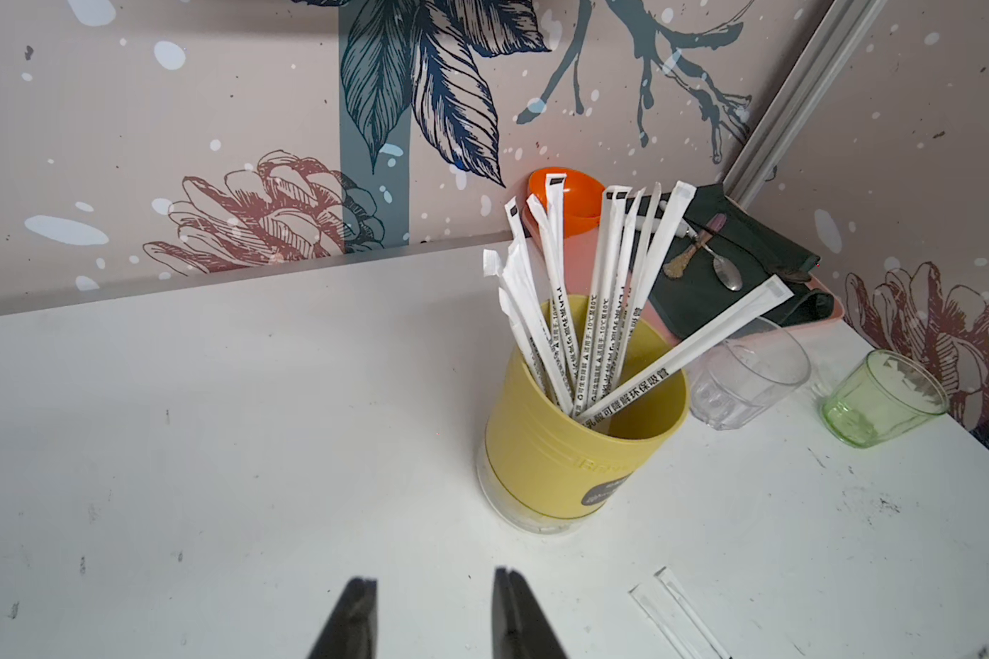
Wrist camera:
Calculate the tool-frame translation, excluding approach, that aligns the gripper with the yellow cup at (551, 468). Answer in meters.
right 0.076 meters / down 0.136 meters
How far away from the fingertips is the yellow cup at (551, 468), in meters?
0.237 meters
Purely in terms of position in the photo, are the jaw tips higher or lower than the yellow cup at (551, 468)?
lower
